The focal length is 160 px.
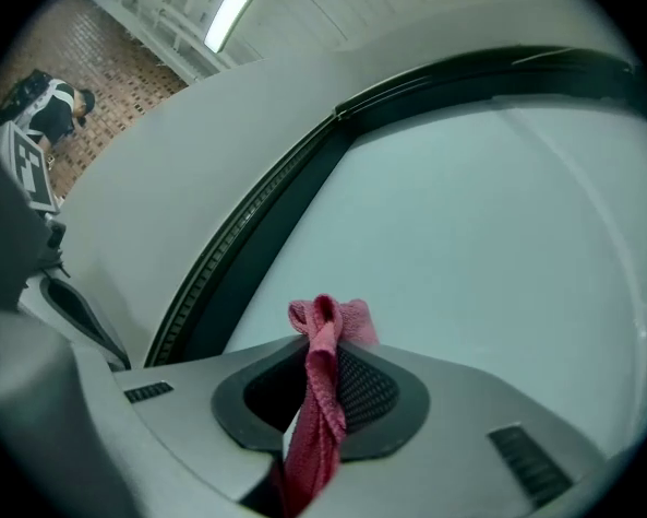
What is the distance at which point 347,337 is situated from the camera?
0.105 meters

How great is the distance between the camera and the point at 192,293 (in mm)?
202

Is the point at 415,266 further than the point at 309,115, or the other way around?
the point at 309,115

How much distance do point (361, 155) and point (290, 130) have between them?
217mm

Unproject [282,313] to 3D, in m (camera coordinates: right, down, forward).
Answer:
(-0.051, 0.066, 0.194)

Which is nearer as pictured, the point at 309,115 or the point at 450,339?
the point at 450,339

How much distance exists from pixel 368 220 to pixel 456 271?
118 millimetres

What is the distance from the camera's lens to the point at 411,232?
0.488 feet

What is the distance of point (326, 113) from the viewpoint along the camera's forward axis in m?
0.468

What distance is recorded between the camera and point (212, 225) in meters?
0.272

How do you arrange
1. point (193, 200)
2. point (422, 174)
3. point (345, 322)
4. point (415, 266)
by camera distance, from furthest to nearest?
point (193, 200), point (422, 174), point (415, 266), point (345, 322)

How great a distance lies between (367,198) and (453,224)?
0.414 feet

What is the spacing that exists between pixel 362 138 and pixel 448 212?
0.411 meters

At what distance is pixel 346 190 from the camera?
27.2 centimetres

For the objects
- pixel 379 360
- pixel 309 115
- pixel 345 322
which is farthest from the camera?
pixel 309 115

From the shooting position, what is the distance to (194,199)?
24.9cm

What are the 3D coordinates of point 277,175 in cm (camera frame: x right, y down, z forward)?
(-9.0, -16.2, 29.6)

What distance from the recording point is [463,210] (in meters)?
0.124

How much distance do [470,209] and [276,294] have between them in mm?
245

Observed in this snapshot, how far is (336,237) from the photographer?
0.698 ft

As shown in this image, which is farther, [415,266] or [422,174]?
[422,174]

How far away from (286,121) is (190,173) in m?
0.291

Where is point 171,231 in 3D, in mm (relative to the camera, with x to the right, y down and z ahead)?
(-264, -47, 227)
